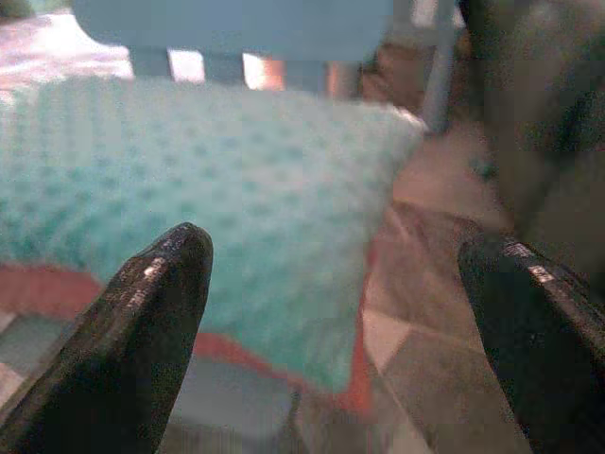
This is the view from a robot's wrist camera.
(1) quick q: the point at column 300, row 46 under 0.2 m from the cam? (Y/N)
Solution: N
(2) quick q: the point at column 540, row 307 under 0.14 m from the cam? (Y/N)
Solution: Y
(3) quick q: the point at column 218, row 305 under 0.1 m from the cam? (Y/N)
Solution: N
